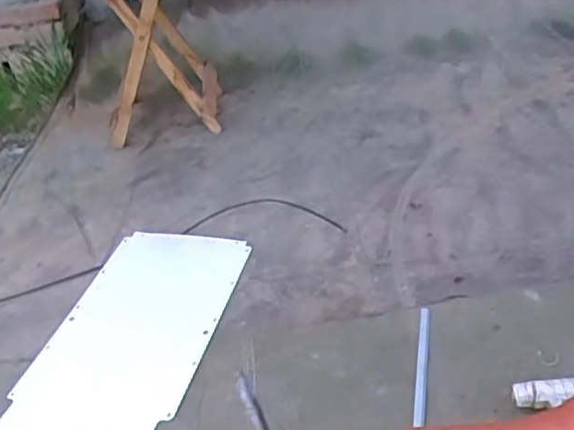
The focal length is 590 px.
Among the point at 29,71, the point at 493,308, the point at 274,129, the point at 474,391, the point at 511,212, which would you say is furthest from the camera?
the point at 29,71

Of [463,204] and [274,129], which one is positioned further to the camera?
[274,129]

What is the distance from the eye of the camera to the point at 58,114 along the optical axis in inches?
72.25

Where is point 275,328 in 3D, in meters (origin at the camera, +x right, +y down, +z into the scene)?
(-0.018, 0.196, 1.036)

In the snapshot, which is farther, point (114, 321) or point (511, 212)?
point (511, 212)

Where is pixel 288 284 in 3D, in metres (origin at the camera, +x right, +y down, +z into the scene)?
(0.004, 0.135, 1.146)

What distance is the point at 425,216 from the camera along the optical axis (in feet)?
4.10

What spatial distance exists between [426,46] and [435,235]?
3.057 ft

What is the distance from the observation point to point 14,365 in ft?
3.36

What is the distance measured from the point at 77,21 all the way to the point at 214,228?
3.932ft

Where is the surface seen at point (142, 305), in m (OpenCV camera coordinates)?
(-0.262, 0.164, 1.094)

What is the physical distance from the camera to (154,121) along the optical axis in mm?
1718

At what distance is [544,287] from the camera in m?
1.03

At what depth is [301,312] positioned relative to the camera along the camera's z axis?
3.532 ft

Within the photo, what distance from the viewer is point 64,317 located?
1100 mm

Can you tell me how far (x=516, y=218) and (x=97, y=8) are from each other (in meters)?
1.58

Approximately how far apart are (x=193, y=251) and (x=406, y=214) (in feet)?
1.49

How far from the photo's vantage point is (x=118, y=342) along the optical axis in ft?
3.35

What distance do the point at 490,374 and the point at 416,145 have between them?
73.3 centimetres

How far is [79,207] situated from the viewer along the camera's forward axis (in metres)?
1.41

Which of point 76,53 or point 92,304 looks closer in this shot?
point 92,304

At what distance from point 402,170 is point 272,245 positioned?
1.270 feet

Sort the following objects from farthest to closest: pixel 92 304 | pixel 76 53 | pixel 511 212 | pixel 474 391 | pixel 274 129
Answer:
pixel 76 53 → pixel 274 129 → pixel 511 212 → pixel 92 304 → pixel 474 391
